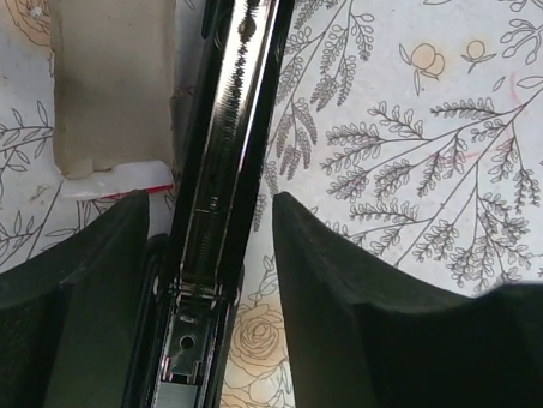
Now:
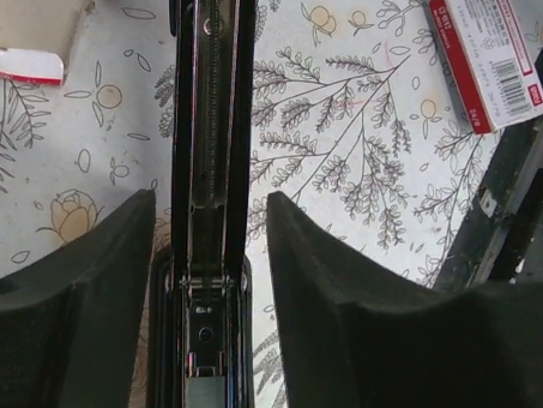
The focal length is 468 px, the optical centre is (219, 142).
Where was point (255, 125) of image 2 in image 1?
[344, 198]
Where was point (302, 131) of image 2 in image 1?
[400, 197]
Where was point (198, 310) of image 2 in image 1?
moved
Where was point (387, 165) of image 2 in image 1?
[507, 223]
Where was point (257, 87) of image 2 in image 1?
[345, 154]
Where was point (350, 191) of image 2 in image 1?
[458, 257]
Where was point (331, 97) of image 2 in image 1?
[437, 154]
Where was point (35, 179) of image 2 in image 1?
hidden
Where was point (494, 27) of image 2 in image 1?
out of view
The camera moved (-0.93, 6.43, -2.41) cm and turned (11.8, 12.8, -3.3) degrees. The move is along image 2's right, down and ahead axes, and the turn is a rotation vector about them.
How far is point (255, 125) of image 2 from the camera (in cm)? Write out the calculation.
Same point in image 1: (344, 198)
Lens distortion: small
Without the rotation = (344, 198) rotated by (-11.8, -12.8, 3.3) degrees = (233, 301)
Parallax in y = 301 - 125 = 176 px
Pixels from centre = 301 - 142 = 159 px
Depth = (focal length · move down - pixels from centre · move ahead) / parallax = (468 · 6.43 - 159 · (-2.41)) / 176 = (3009.24 - (-383.19)) / 176 = 3392.43 / 176 = 19.3 cm
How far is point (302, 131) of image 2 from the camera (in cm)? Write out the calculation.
Same point in image 1: (400, 197)
Lens distortion: small
Without the rotation = (400, 197) rotated by (-11.8, -12.8, 3.3) degrees = (287, 300)
Parallax in y = 300 - 131 = 169 px
Pixels from centre = 300 - 142 = 158 px
Depth = (focal length · move down - pixels from centre · move ahead) / parallax = (468 · 6.43 - 158 · (-2.41)) / 169 = (3009.24 - (-380.78)) / 169 = 3390.02 / 169 = 20.1 cm
